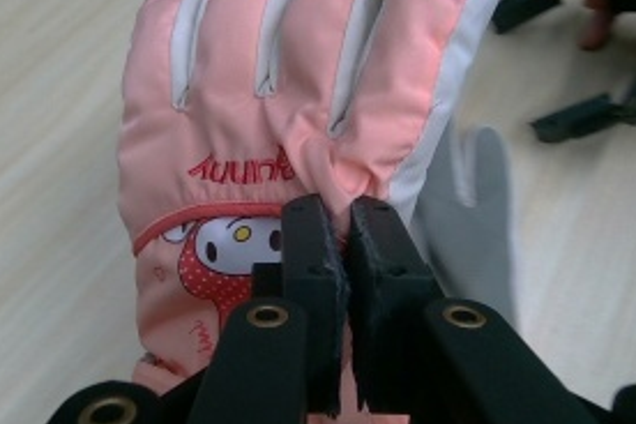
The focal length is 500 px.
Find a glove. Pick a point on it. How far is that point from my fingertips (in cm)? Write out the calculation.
Where the fingertips would meet: pixel (335, 233), depth: about 11.2 cm
Glove: pixel (296, 72), depth: about 13.3 cm
Forward = object depth - fingertip depth = 13.3 - 11.2 = 2.1 cm
Right of the fingertips: about -0.9 cm
Down from the fingertips: about -4.2 cm
Total distance = sqrt(forward^2 + right^2 + down^2) = sqrt(2.1^2 + (-0.9)^2 + (-4.2)^2) = 4.8 cm
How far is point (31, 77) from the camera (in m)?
0.276
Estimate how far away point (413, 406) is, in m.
0.079
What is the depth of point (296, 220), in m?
0.098
